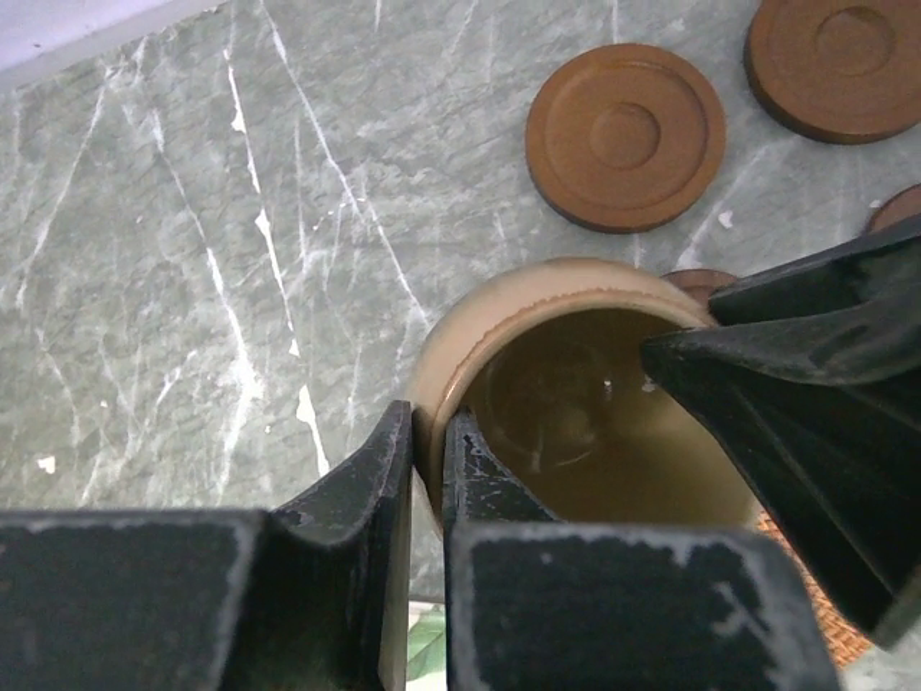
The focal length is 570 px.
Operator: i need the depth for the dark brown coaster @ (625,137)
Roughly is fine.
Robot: 317 millimeters
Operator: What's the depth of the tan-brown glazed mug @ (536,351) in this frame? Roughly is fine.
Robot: 199 millimeters
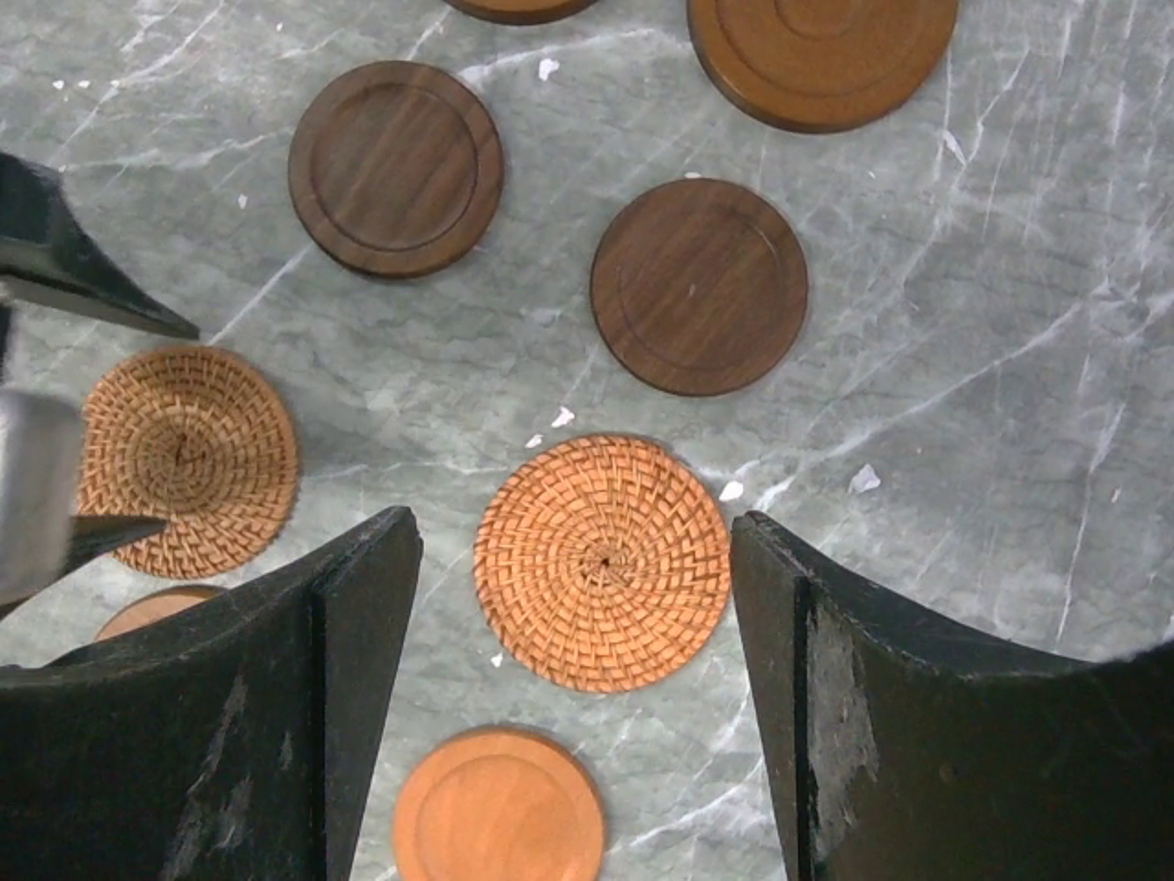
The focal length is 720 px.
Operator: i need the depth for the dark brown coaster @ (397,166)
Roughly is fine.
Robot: 298 millimeters
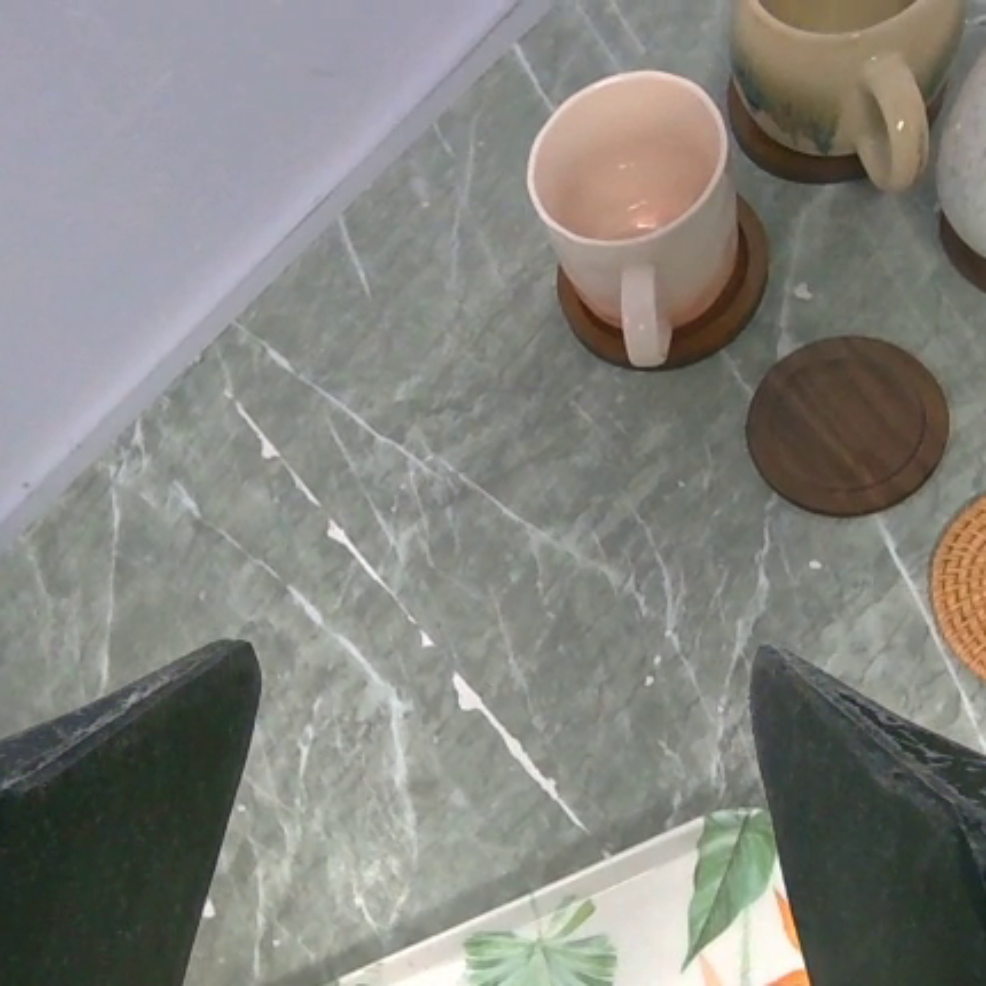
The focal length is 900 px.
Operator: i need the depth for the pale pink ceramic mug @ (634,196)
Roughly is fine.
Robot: 451 millimeters
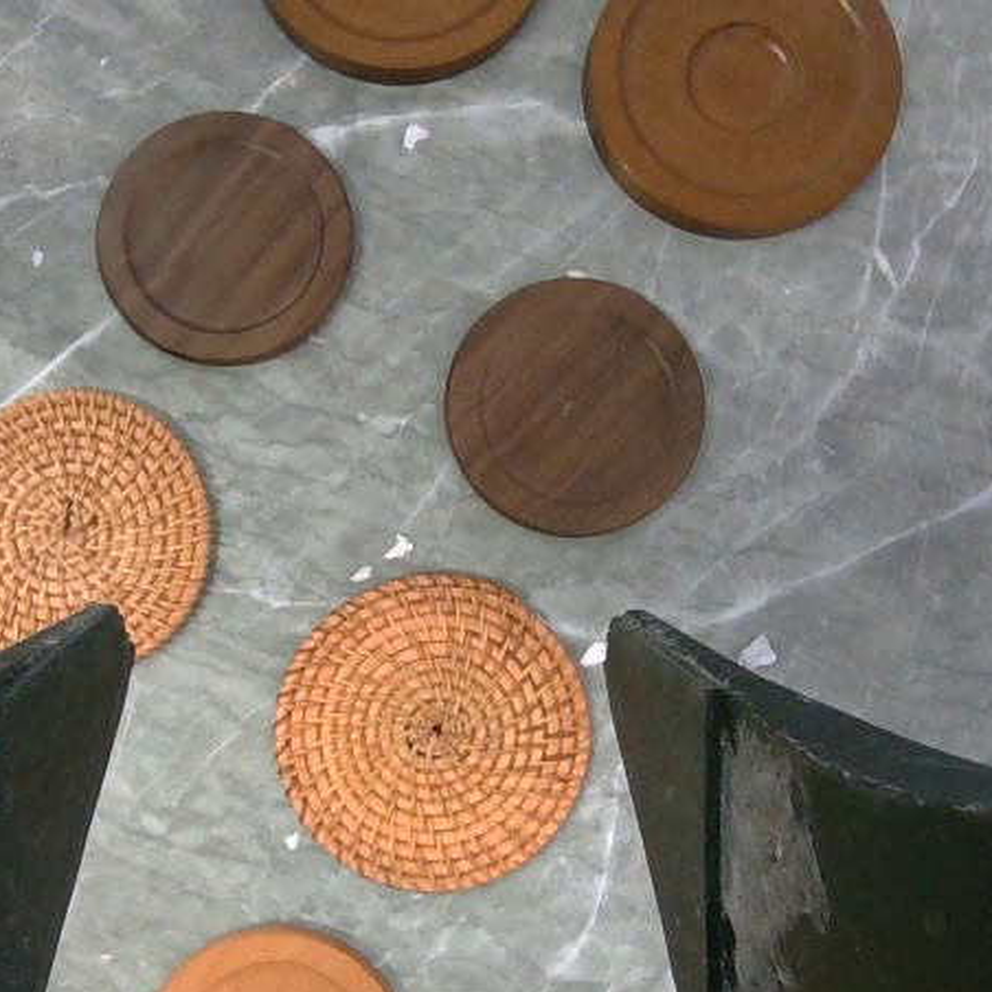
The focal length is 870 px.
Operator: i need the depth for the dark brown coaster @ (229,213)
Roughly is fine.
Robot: 300 millimeters
